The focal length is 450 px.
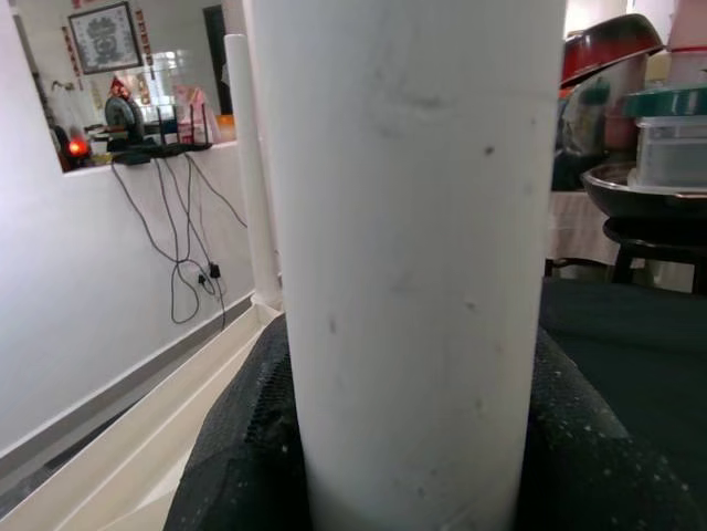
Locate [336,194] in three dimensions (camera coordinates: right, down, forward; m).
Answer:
(-0.002, -0.008, 0.056)

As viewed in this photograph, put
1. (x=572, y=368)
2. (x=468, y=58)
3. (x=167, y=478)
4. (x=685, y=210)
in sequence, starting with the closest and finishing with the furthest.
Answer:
(x=468, y=58) < (x=572, y=368) < (x=167, y=478) < (x=685, y=210)

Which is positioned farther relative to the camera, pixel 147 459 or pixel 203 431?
pixel 147 459

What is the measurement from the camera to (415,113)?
5.2 cm

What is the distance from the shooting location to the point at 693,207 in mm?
849

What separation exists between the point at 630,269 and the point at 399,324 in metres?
1.231

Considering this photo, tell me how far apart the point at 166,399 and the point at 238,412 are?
498 mm

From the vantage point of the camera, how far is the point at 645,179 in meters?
0.899

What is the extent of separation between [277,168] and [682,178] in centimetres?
106.1

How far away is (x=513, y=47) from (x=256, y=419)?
0.187ft

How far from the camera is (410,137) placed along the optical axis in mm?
52

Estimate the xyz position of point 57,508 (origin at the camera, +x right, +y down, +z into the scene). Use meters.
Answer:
(-0.252, 0.215, 0.386)

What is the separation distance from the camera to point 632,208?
0.922 meters

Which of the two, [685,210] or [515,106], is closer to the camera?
[515,106]

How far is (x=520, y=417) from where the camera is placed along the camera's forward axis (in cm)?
5.9

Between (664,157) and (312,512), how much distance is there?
105.7 centimetres

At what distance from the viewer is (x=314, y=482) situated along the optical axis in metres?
0.060

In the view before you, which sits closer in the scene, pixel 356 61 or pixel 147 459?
pixel 356 61

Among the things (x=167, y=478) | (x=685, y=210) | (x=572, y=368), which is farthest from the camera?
(x=685, y=210)

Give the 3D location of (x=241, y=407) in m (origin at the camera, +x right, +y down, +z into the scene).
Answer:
(-0.015, 0.021, 0.063)

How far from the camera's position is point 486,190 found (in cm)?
5.4

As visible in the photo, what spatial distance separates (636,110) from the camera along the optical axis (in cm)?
89.8

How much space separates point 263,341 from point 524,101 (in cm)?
5.6
